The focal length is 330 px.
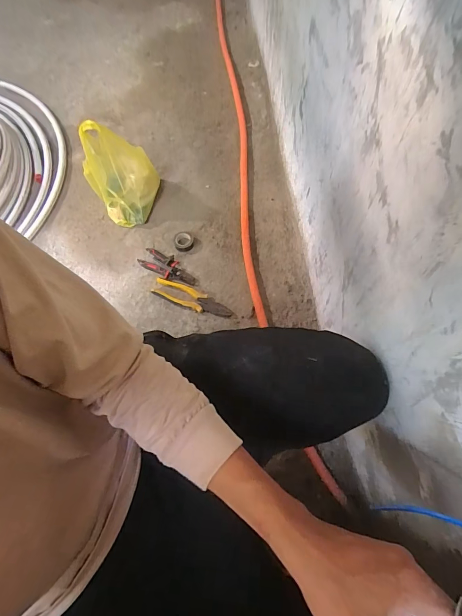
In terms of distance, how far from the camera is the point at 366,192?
0.470 m

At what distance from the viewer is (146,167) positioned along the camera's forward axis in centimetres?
89.7

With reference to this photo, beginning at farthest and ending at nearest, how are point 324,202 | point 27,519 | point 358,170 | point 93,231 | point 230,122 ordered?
point 230,122, point 93,231, point 324,202, point 358,170, point 27,519

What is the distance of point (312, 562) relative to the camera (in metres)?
0.244

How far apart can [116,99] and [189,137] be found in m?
0.313

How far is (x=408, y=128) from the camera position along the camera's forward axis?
0.351 m

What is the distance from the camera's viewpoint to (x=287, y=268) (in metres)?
0.886

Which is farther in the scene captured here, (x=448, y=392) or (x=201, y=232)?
(x=201, y=232)

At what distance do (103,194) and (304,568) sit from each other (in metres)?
0.950

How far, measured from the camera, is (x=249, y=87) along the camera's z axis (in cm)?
122.8

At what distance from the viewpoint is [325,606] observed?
22.8cm

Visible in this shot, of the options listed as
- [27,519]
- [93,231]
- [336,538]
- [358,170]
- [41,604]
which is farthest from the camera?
[93,231]

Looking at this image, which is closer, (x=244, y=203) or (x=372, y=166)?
(x=372, y=166)

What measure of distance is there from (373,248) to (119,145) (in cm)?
69.5

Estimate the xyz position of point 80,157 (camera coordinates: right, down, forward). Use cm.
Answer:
(-50.9, -51.0, 111.0)

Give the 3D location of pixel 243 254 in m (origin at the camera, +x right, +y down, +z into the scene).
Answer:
(0.033, -0.148, 0.911)

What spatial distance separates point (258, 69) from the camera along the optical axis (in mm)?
1224

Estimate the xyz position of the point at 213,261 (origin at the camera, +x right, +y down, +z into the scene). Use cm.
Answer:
(-4.9, -13.0, 91.6)

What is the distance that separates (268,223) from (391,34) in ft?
1.956

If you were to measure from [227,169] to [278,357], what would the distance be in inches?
31.14

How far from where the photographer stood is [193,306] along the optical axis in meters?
0.842

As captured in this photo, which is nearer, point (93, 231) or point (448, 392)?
point (448, 392)

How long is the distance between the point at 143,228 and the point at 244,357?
2.208 feet
